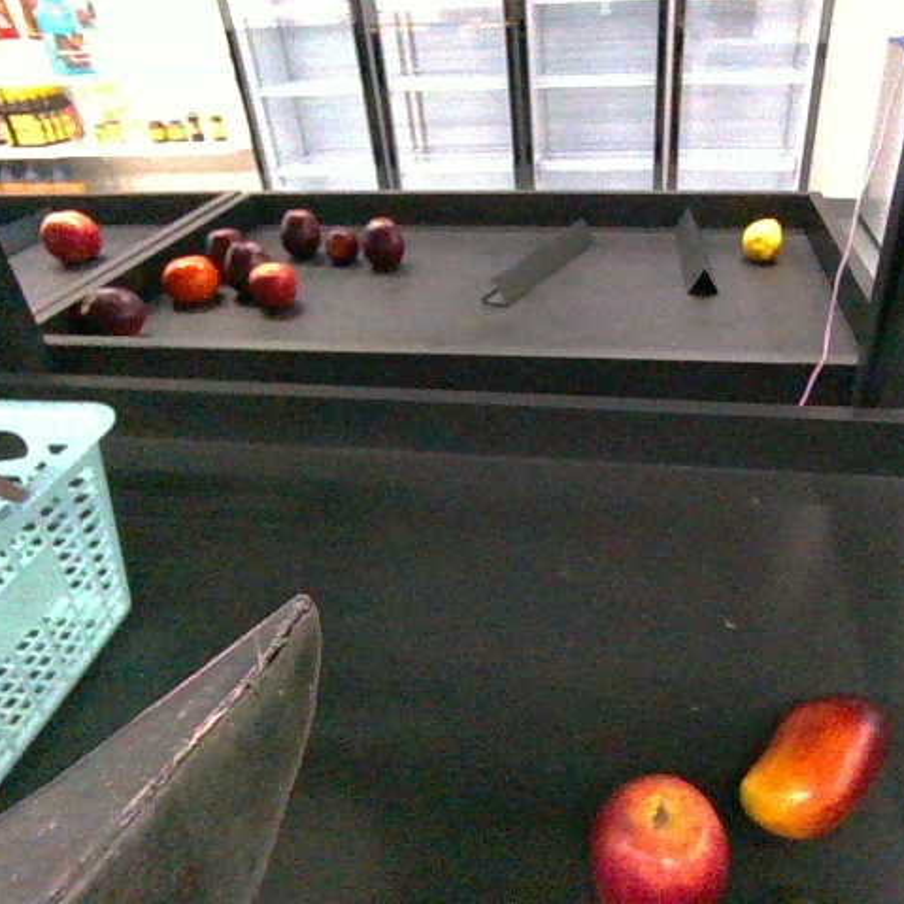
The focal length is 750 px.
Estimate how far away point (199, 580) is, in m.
0.671
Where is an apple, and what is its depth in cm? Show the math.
Location: (661, 846)
Edge pixels: (591, 838), (725, 838)
Size in pixels = 725 - 591 = 134 px
True size ≈ 7.6 cm
Depth = focal length · true size / size in pixels = 750 · 7.6 / 134 = 42.5 cm
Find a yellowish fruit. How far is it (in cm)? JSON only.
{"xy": [765, 234], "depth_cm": 128.9}
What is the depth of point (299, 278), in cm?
131.1
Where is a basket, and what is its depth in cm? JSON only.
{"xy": [44, 572], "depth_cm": 50.7}
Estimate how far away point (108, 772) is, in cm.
6.9
